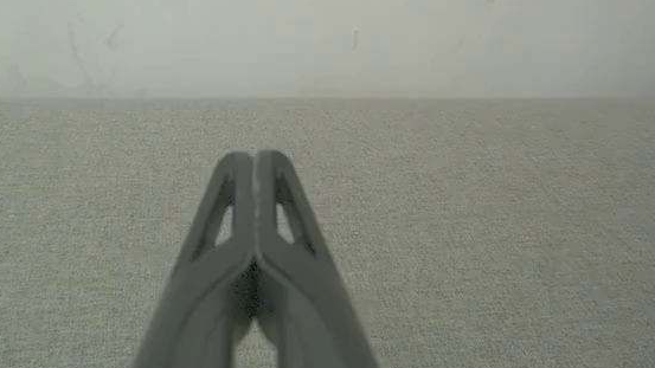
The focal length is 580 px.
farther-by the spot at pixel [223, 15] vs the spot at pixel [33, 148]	6.7 in
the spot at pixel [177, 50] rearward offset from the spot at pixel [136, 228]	9.4 in
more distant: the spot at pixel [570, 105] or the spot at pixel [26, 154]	the spot at pixel [570, 105]
